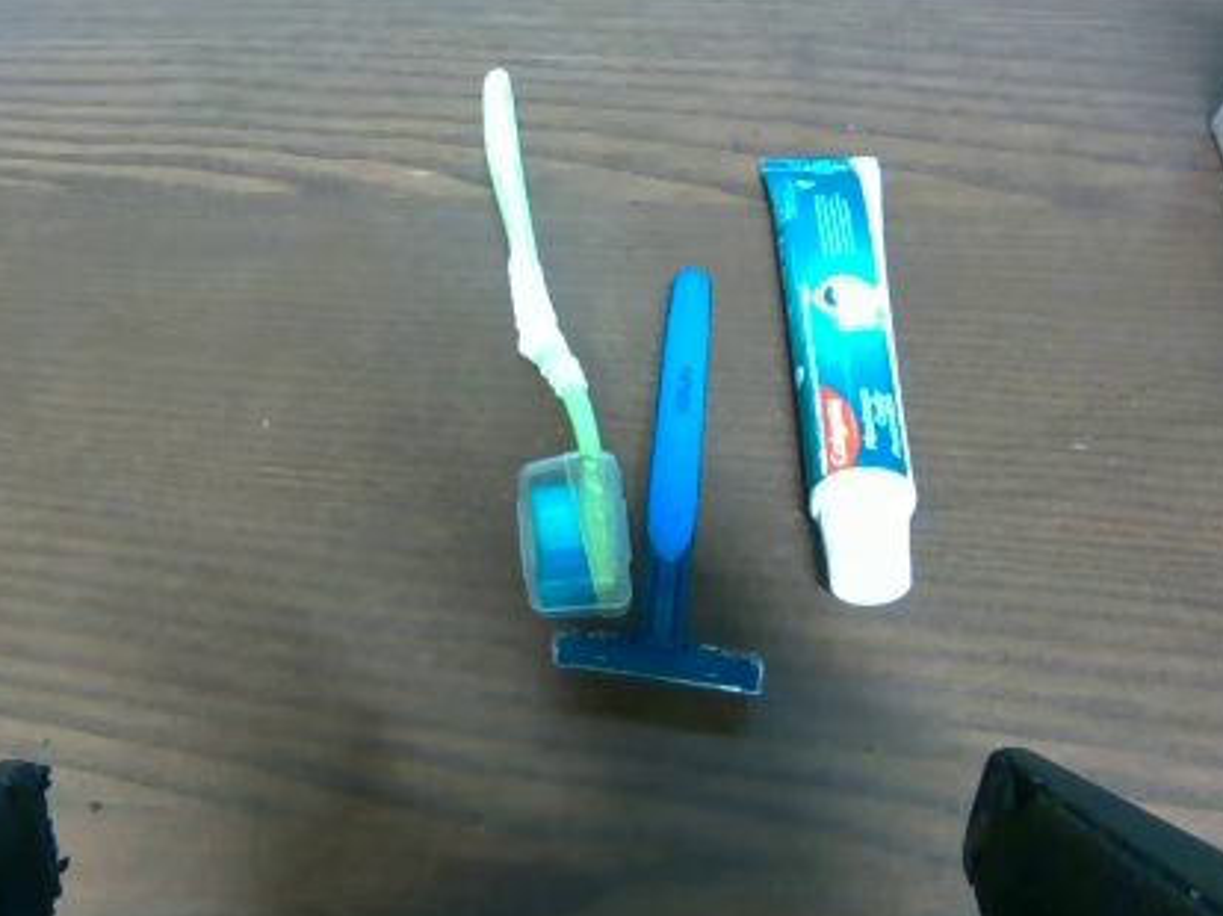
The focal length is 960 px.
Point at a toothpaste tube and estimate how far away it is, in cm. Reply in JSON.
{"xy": [822, 187], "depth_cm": 25.6}
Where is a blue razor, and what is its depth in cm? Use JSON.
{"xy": [651, 654], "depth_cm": 19.5}
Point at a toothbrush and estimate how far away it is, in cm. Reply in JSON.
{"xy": [539, 335], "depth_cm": 25.1}
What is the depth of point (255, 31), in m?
0.339
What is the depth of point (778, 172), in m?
0.266
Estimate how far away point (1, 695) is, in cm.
20.8
